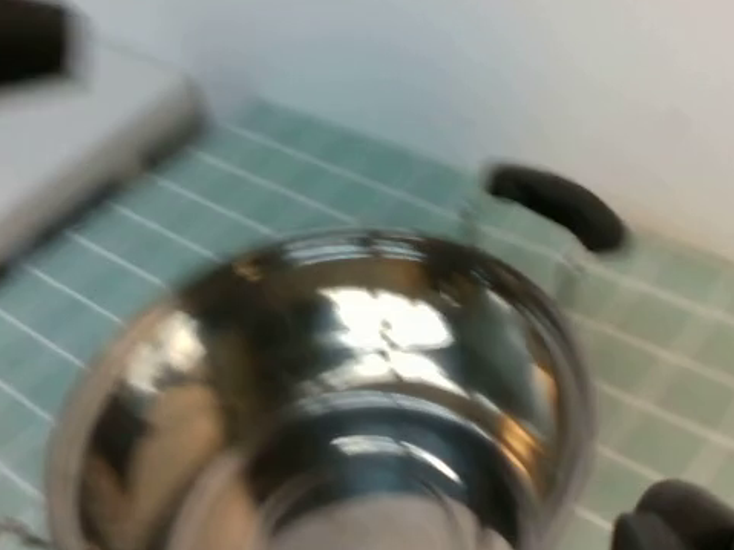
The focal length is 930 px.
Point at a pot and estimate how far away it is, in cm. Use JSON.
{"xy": [317, 464], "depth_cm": 51.9}
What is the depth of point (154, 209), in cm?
70.1
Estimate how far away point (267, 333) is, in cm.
51.1
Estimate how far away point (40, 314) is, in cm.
64.0
